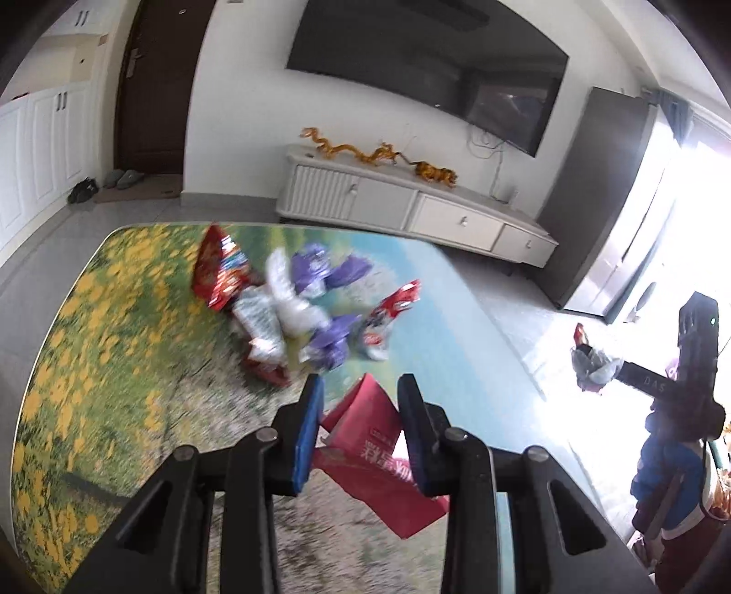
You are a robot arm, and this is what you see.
### When you look at this photo, can you tell me which of the two, point x=307, y=209 or point x=259, y=347, is positioned farther away from the camera that took it?
Point x=307, y=209.

### Is point x=234, y=456 or is point x=539, y=299 the farther one from the camera?
Point x=539, y=299.

### Is point x=499, y=265 more than 1 meter from where the picture was taken?
Yes.

### I'm trying to figure out if point x=433, y=331 or point x=528, y=298 is closer to the camera. Which?
Point x=433, y=331.

### how far away is point x=234, y=456 from point x=528, y=298
Give it in metres.
1.92 meters.

